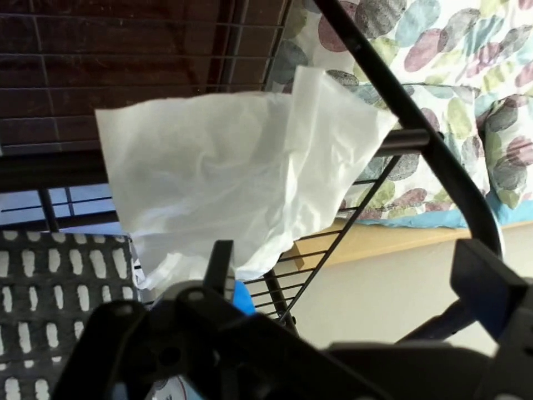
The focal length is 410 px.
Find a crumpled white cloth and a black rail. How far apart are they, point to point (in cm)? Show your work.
Crumpled white cloth: pixel (222, 160), depth ~ 16.8 cm
Black rail: pixel (11, 173), depth ~ 15.0 cm
Offset across the image ~ 7.5 cm
Depth offset = 16.8 - 15.0 = 1.8 cm
Straight-line distance = sqrt(offset across the image**2 + depth offset**2) = sqrt(7.5**2 + 1.8**2) = 7.7 cm
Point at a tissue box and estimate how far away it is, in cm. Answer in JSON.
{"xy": [11, 311], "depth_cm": 15.7}
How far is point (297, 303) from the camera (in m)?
1.283
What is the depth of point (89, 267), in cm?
18.5
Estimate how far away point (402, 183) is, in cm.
124.1
